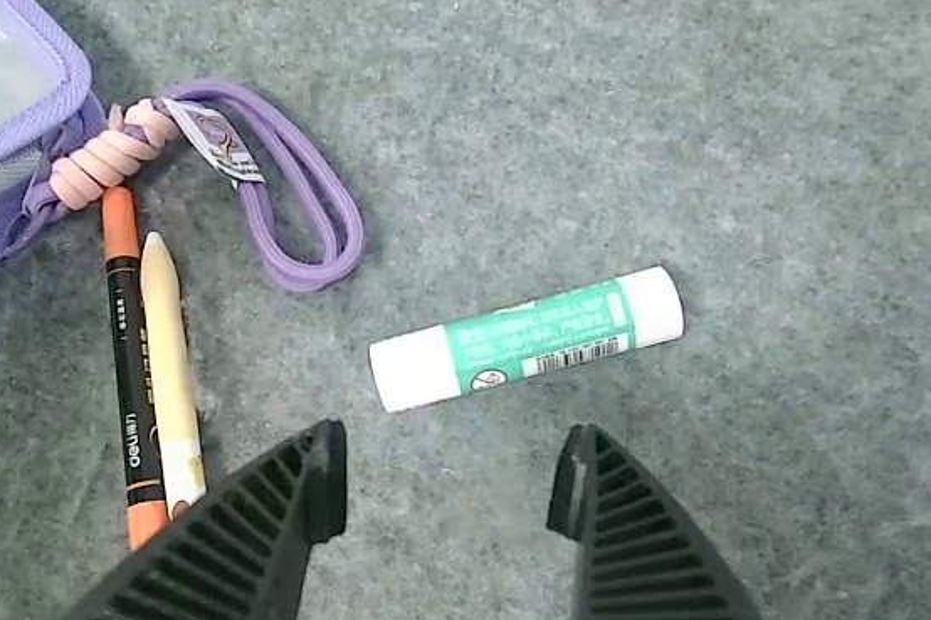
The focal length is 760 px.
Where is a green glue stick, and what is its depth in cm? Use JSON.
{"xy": [530, 340], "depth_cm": 20.0}
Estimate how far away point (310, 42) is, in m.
0.266
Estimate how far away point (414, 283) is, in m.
0.229
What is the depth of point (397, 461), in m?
0.213
